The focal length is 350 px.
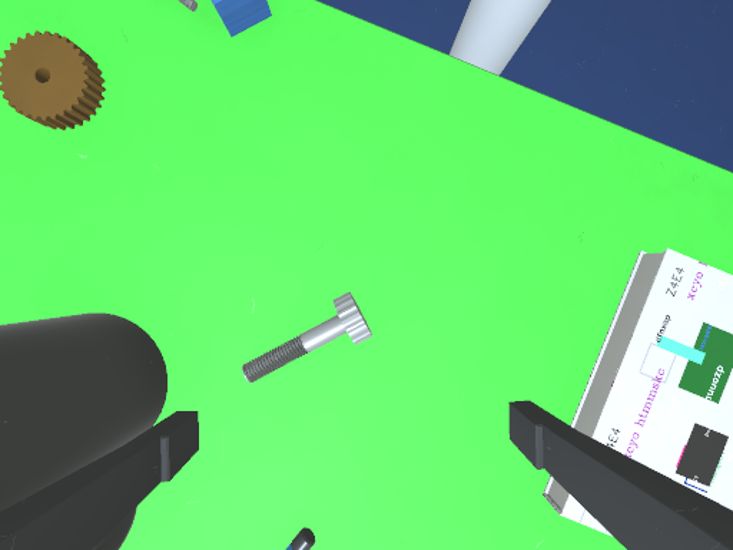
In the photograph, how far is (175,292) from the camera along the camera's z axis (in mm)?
212

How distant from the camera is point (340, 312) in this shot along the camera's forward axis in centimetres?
18.6

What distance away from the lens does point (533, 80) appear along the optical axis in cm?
96.0

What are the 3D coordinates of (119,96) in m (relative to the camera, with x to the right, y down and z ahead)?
(-0.151, -0.109, 0.211)

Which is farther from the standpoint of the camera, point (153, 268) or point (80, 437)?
point (153, 268)

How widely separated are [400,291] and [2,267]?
0.24 metres

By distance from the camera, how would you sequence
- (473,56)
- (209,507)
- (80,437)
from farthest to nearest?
(473,56)
(209,507)
(80,437)

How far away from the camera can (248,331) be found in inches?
8.36

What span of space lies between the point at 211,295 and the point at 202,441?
0.09m

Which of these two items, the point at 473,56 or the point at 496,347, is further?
the point at 473,56

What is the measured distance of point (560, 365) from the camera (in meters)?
0.22

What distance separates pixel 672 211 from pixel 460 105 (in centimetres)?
14.9

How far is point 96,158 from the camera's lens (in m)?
0.21

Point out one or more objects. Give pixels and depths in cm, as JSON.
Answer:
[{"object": "mug", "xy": [73, 400], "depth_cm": 14.4}, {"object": "bolt", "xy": [312, 338], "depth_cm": 19.3}, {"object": "gear", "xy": [50, 80], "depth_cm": 19.7}]

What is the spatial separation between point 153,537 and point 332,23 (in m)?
0.33

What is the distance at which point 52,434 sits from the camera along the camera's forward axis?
5.19 inches

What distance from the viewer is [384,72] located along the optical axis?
21.5 cm

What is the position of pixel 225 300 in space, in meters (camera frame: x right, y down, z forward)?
(-0.086, 0.015, 0.212)
